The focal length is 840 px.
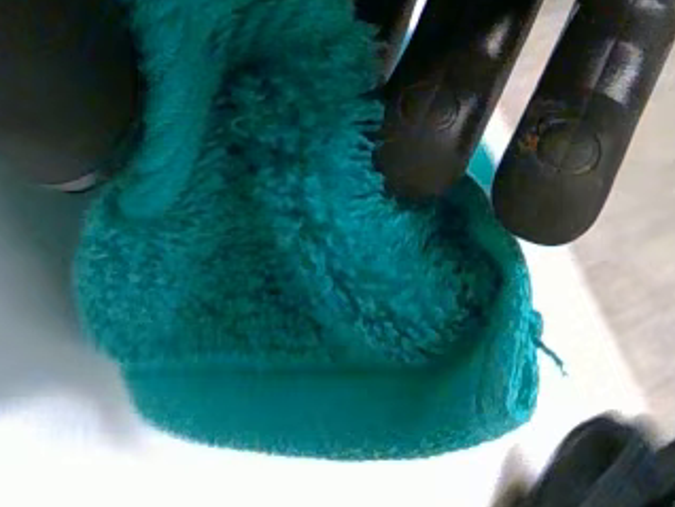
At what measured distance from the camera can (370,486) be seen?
0.284 metres

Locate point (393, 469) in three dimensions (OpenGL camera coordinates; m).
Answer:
(0.019, -0.076, -0.301)

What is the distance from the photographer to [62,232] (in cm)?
21.4

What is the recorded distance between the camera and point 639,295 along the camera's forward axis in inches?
23.85

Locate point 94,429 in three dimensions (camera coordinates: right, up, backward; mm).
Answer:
(-58, -42, -198)

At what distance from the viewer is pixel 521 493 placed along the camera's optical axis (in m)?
0.377

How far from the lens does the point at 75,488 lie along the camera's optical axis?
0.187 meters

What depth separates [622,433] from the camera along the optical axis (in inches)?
12.76

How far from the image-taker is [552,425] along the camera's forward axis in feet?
1.473

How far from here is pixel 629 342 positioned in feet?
2.026

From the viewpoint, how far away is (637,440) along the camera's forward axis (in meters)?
0.316
